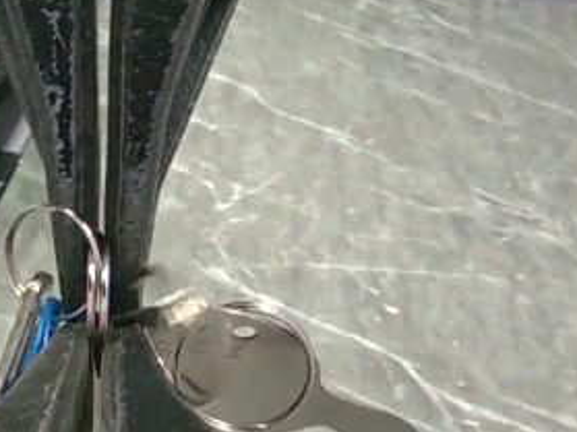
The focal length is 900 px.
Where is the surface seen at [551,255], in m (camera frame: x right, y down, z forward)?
(0.132, 0.021, 0.489)

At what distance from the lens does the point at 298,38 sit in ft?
1.99

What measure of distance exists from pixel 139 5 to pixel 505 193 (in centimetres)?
41.7

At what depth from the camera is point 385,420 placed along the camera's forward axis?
402 mm

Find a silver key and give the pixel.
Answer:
[249,368]

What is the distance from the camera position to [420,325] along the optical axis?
0.44m

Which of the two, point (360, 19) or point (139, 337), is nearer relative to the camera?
point (139, 337)

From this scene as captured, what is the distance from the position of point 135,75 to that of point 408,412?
1.007 feet

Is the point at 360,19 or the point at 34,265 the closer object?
the point at 34,265

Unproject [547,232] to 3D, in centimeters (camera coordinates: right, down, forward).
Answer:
(13.3, 0.9, 50.0)

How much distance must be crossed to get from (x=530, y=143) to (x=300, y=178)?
0.14m

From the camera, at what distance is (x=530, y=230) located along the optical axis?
0.50 metres

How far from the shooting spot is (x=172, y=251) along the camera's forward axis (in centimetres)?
45.8

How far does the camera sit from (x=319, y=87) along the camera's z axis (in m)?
0.57

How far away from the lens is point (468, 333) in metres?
0.44

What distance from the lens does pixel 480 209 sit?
507mm

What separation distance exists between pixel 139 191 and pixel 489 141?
0.44 metres

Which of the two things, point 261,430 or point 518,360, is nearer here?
point 261,430
